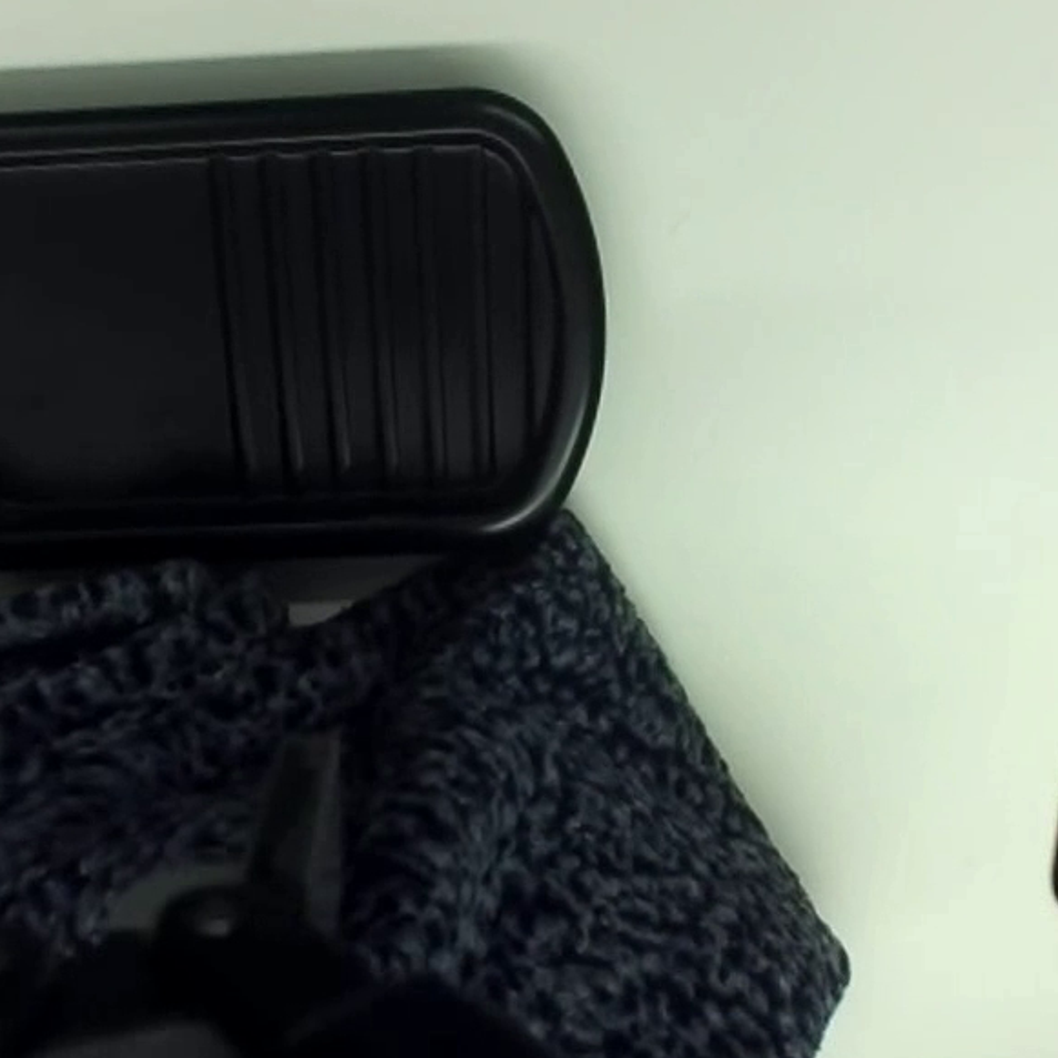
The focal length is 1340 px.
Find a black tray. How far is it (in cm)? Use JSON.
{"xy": [230, 319], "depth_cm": 47.8}
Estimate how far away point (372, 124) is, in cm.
44.0
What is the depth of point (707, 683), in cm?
51.8
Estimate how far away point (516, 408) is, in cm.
48.0
